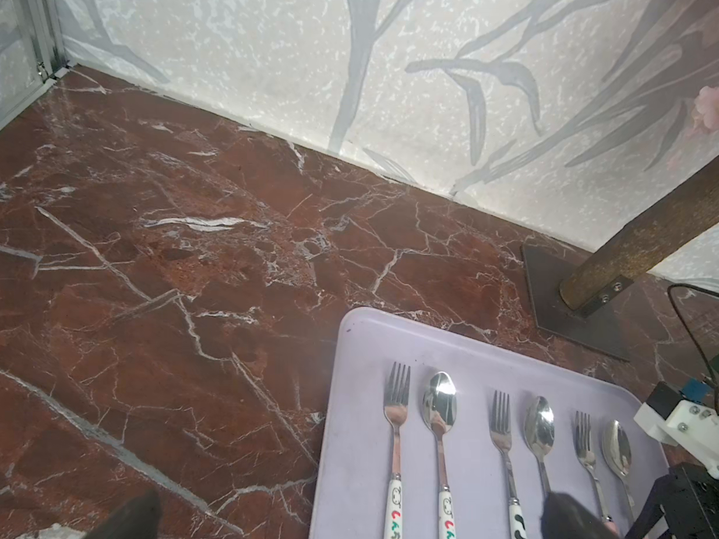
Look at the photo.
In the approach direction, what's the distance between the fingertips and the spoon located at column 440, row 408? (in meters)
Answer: 0.218 m.
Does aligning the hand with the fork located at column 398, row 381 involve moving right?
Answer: Yes.
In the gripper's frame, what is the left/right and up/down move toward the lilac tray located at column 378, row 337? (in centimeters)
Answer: 3.2 cm to the right, then 13.3 cm down.
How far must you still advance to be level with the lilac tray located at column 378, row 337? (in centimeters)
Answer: 28.0 cm.
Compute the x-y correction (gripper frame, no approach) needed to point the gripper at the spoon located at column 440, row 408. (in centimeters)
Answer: 8.7 cm to the right, then 16.6 cm down.
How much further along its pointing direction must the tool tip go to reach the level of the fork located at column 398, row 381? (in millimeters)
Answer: 241 mm.
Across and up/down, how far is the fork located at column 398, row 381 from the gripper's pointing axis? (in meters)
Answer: 0.049 m to the right, then 0.155 m down.
